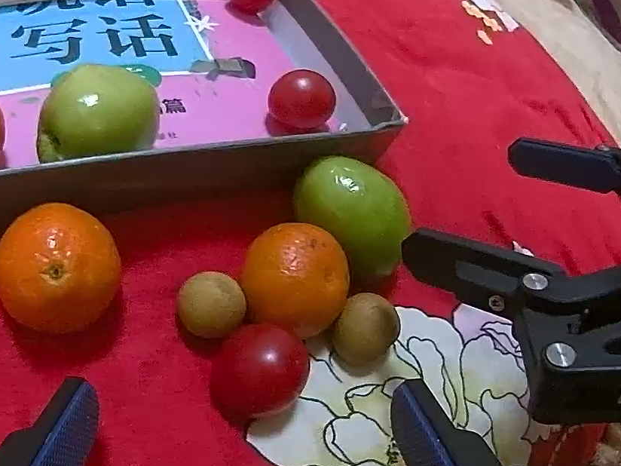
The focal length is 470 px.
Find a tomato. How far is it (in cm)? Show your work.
Pixel: (260, 366)
Edge pixels: (211, 371), (308, 371)
Span in the image = 308 - 211 = 97 px
Physical span ≈ 3.1 cm
Depth = focal length × physical span / span in the image = 470 × 3.1 / 97 = 15.0 cm
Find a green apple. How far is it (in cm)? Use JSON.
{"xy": [97, 111], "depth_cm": 13.8}
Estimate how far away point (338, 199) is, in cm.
17.1
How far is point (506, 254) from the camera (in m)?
0.117
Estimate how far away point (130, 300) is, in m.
0.157
